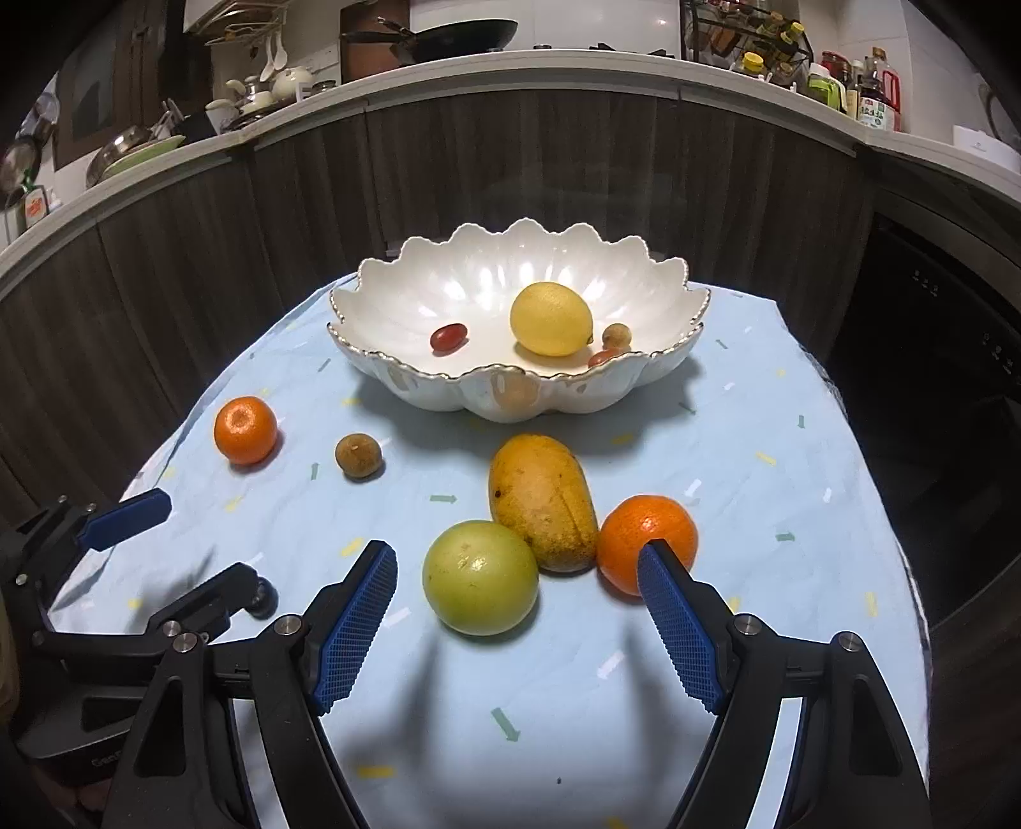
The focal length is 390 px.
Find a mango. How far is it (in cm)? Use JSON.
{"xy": [540, 496], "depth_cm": 17.3}
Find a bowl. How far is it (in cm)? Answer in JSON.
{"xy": [469, 277], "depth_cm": 36.9}
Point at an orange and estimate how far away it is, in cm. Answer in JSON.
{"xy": [639, 519], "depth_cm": 15.1}
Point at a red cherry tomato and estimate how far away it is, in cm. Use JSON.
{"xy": [452, 335], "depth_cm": 29.6}
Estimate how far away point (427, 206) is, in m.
0.675
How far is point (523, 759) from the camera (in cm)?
11.4
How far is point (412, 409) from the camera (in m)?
0.264
